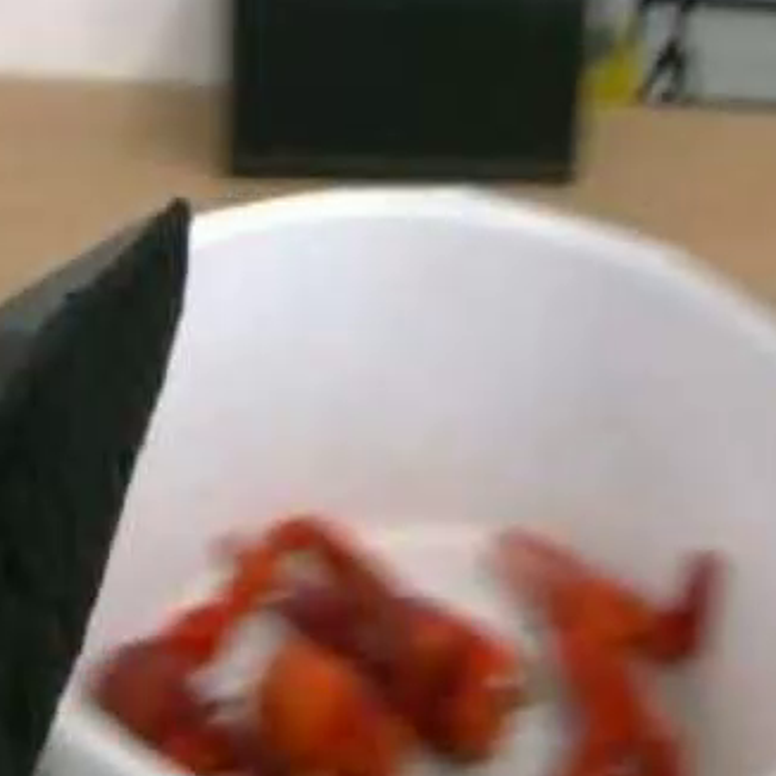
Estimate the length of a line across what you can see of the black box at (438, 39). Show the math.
Real size ≈ 19.1 cm
Opposite edges: (232, 32), (584, 44)
Apparent size = √((584 - 232)² + (44 - 32)²) = 352 px
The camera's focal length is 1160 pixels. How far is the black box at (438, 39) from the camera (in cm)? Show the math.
Distance from the camera = focal length · real size / apparent size = 1160 · 19.1 / 352 = 62.9 cm
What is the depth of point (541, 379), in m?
0.398
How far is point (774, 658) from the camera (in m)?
0.320
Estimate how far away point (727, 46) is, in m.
3.169
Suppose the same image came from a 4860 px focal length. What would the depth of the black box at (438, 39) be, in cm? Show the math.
Distance from the camera = focal length · real size / apparent size = 4860 · 19.1 / 352 = 263.7 cm
